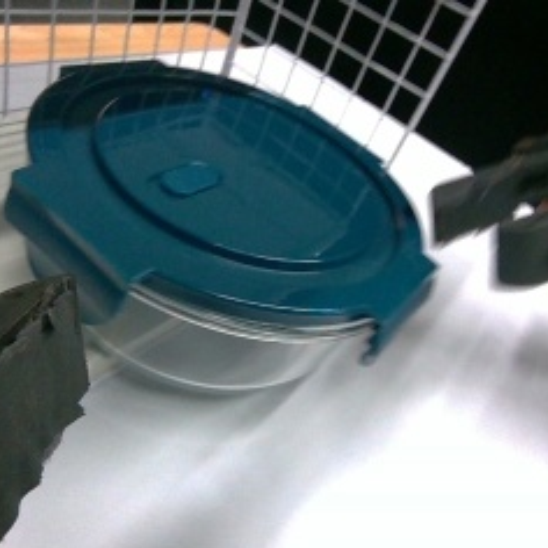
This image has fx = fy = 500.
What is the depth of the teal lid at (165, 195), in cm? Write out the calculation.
Actual size ≈ 14.6 cm
Opposite edges: (13, 178), (419, 225)
Apparent size = sqrt((419 - 13)^2 + (225 - 178)^2) = 409 px
Distance = focal length * actual size / apparent size = 500 * 14.6 / 409 = 17.8 cm
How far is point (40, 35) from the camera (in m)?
0.38
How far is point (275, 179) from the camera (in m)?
0.20
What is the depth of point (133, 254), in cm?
14.3
